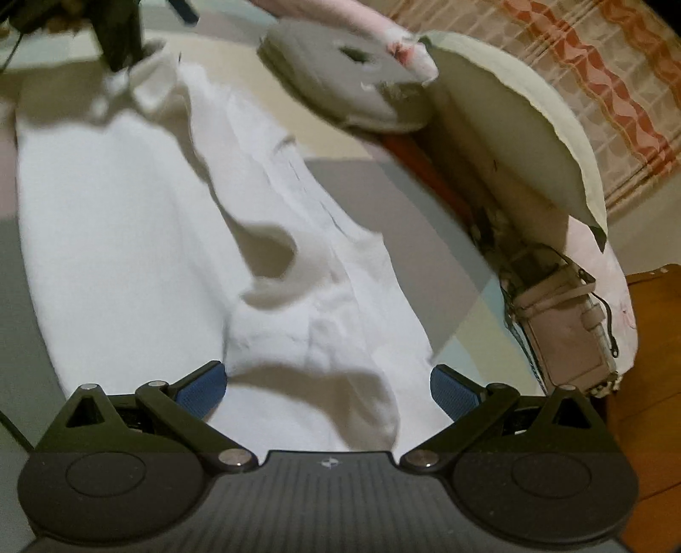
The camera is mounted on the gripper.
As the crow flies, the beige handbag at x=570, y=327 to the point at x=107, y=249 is 0.567m.
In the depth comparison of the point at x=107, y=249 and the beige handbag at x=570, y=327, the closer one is the point at x=107, y=249.
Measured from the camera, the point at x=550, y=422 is 0.061m away.
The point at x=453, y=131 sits 0.513m from the camera.
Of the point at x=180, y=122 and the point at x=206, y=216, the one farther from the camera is the point at x=180, y=122.
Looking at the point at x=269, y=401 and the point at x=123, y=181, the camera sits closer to the point at x=269, y=401.
